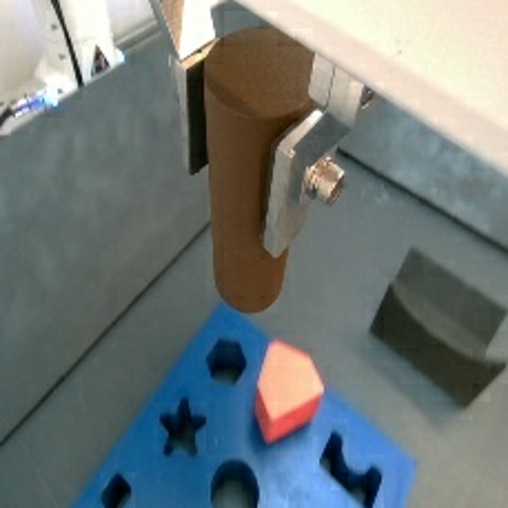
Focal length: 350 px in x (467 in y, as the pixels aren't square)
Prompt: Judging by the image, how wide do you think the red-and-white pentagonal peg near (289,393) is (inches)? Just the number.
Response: 2.3

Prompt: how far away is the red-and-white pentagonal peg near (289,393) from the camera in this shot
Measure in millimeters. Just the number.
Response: 299

